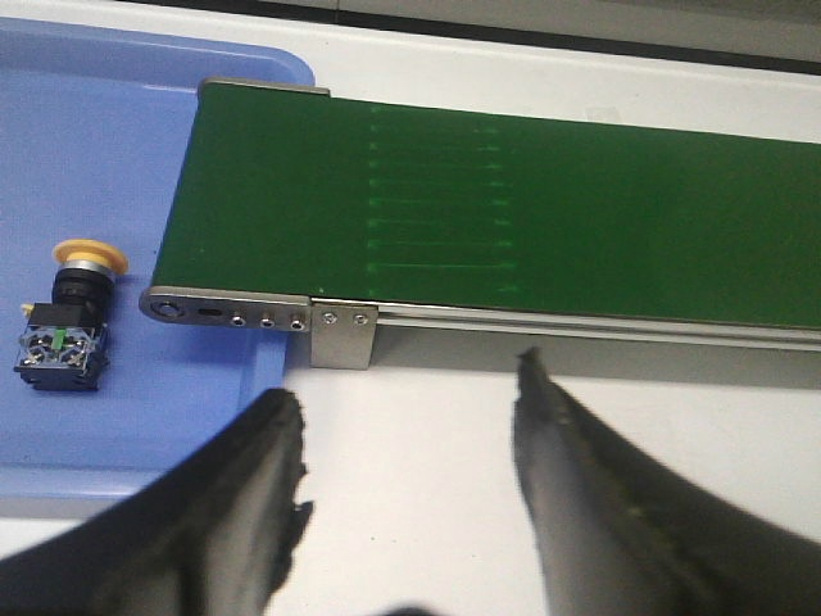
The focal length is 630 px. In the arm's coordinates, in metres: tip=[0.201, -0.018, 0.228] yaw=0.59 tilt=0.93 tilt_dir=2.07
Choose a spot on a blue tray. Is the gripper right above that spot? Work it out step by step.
Blue tray: pixel (98, 103)
Where the gripper would land: (338, 599)
Error right in the image: about -0.186 m
Error up in the image: about 0.301 m
Image right, in the arm's axes = (cos(yaw), sin(yaw)) = (cos(0.59), sin(0.59)) = (0.831, 0.556)
Image up, in the arm's axes = (-sin(yaw), cos(yaw)) = (-0.556, 0.831)
Move = error right * image right + error up * image up = -0.186 * (0.831, 0.556) + 0.301 * (-0.556, 0.831) = (-0.322, 0.147) m
New position = tip + move = (0.201, -0.018) + (-0.322, 0.147) = (-0.121, 0.129) m
Length of the move = sqrt((-0.322)^2 + 0.147^2) = 0.354 m
Lined up (within 0.02 m)? 0.354 >= 0.02, so no
